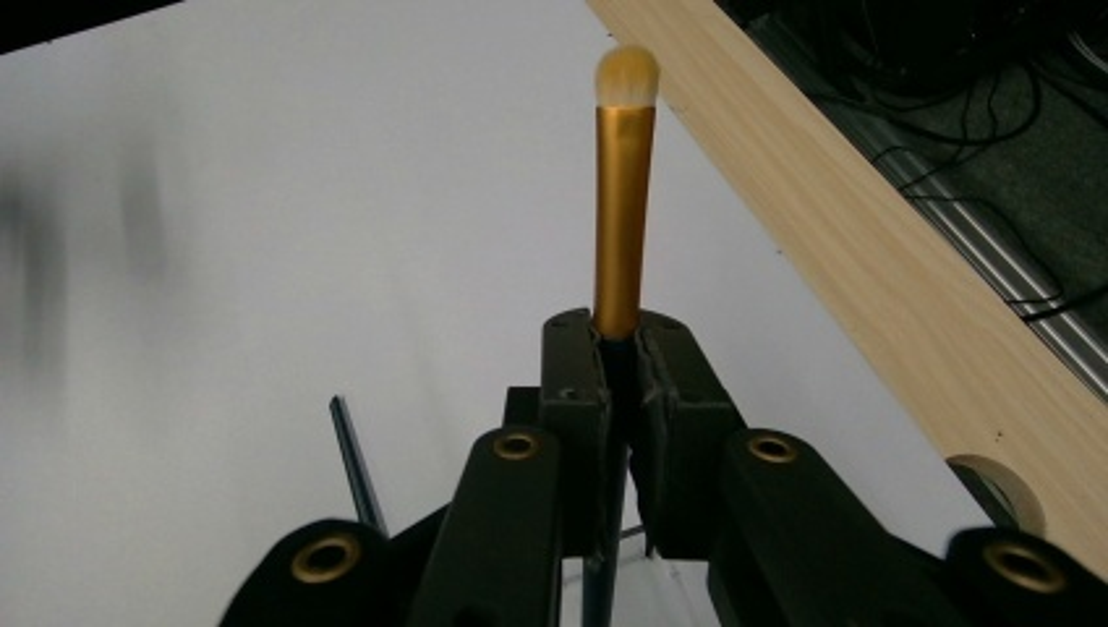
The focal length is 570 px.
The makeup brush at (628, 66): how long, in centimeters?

4.6 cm, roughly.

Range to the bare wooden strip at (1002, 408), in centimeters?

29.2 cm from the camera.

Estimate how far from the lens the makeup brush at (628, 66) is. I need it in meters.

Roughly 0.079 m from the viewpoint.

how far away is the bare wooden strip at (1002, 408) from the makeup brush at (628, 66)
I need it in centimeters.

That's roughly 31.9 cm.

